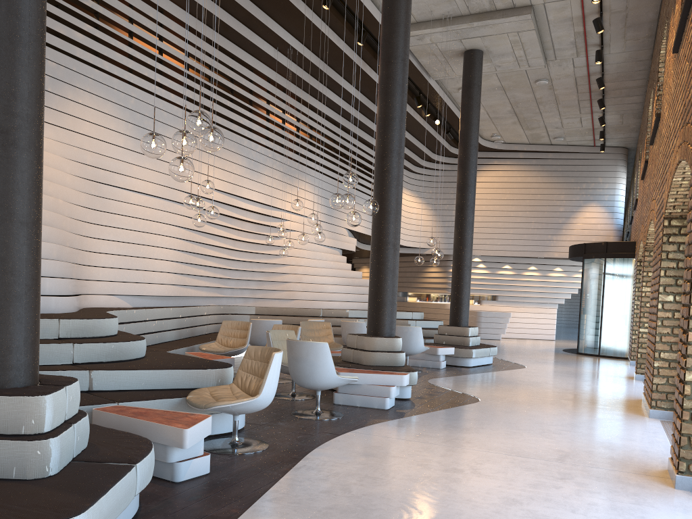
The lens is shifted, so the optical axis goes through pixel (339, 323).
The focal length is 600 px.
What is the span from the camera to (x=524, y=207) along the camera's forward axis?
1888 cm

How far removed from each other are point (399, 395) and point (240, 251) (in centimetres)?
570

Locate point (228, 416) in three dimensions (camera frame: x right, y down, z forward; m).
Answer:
(-0.93, 0.78, 5.00)

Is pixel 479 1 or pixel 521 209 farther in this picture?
pixel 521 209

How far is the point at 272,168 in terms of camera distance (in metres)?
11.5

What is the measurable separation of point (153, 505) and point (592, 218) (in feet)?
59.4

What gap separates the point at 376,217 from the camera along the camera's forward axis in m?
7.57

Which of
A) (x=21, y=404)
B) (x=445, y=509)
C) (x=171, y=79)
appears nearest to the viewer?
(x=21, y=404)

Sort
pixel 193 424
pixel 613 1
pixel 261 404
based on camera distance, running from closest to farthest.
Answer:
pixel 193 424 → pixel 261 404 → pixel 613 1

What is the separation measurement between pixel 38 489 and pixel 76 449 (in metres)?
0.47

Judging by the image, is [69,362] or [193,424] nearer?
[193,424]

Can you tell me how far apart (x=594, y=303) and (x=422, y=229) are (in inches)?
257

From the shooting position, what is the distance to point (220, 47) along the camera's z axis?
9.90 metres

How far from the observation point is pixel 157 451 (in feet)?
12.2

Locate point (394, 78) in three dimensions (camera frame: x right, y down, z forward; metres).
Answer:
(0.69, -3.06, 7.42)

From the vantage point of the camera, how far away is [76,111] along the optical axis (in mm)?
7278

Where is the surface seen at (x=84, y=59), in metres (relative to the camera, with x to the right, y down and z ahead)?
(-3.14, -3.26, 7.34)

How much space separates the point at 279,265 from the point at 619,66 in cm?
808

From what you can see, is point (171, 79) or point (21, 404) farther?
point (171, 79)

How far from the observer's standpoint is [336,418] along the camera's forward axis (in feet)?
19.2

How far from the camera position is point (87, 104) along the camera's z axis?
24.4 feet

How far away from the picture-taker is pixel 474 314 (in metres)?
19.4

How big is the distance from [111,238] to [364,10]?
5.69m
